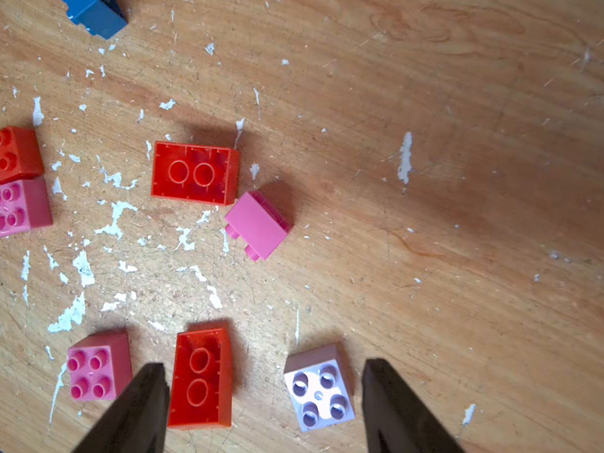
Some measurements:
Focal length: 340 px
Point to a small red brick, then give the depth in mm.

(202, 378), 204 millimetres

